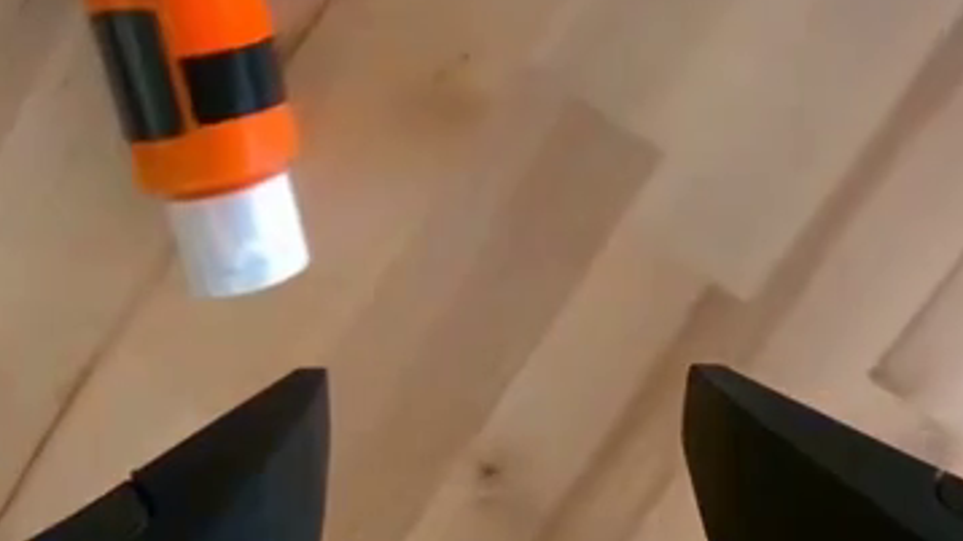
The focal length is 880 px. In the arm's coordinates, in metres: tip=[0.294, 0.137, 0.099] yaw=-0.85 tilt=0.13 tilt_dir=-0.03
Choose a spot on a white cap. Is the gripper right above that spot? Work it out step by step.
White cap: at (240, 235)
Where the gripper would land: (449, 222)
Error right in the picture ≈ -0.046 m
Error up in the picture ≈ 0.004 m
Picture right, in the arm's axes = (cos(yaw), sin(yaw)) = (cos(-0.85), sin(-0.85)) = (0.660, -0.751)
Picture up, in the arm's axes = (-sin(yaw), cos(yaw)) = (0.751, 0.660)
Move = error right × picture right + error up × picture up = -0.046 × (0.660, -0.751) + 0.004 × (0.751, 0.660) = (-0.027, 0.037) m
Target = tip + move = (0.294, 0.137) + (-0.027, 0.037) = (0.267, 0.174) m
Length of the move = √((-0.027)² + 0.037²) = 0.046 m
Lined up (within 0.02 m)? 0.046 ≥ 0.02, so no
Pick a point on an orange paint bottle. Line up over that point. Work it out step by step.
Orange paint bottle: at (170, 4)
Where the gripper would land: (449, 222)
Error right in the picture ≈ -0.056 m
Error up in the picture ≈ 0.050 m
Picture right, in the arm's axes = (cos(yaw), sin(yaw)) = (cos(-0.85), sin(-0.85)) = (0.660, -0.751)
Picture up, in the arm's axes = (-sin(yaw), cos(yaw)) = (0.751, 0.660)
Move = error right × picture right + error up × picture up = -0.056 × (0.660, -0.751) + 0.050 × (0.751, 0.660) = (0.001, 0.075) m
Target = tip + move = (0.294, 0.137) + (0.001, 0.075) = (0.295, 0.212) m
Length of the move = √(0.001² + 0.075²) = 0.075 m
Lined up before moving (within 0.02 m)? 0.075 ≥ 0.02, so no
